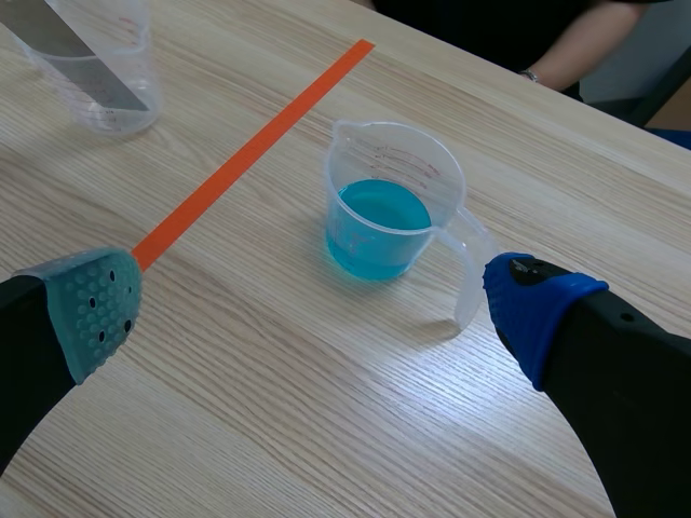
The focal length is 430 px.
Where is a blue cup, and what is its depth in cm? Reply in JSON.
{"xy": [389, 206], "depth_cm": 33.9}
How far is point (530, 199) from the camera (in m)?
0.391
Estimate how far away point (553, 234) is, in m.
0.373
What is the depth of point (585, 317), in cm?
7.9
